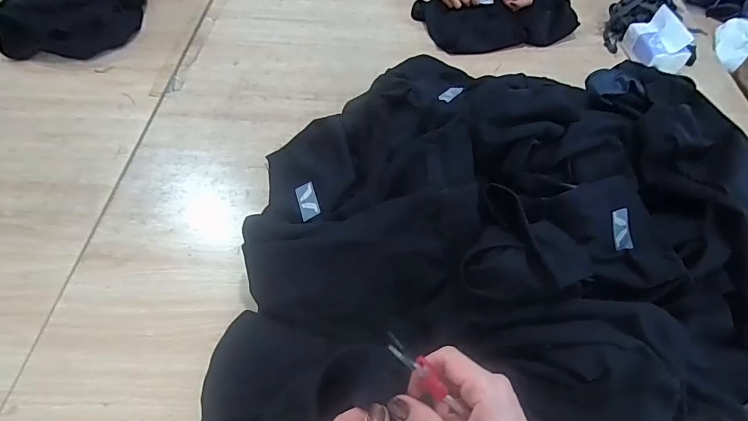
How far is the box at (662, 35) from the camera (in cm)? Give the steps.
Edge pixels: (632, 23), (679, 73)
True size ≈ 14.8 cm
Size in the image = √((679 − 632)² + (73 − 23)²) = 69 px
Focal length ≈ 410 px
Depth = focal length × true size / size in the image = 410 × 14.8 / 69 = 87.9 cm
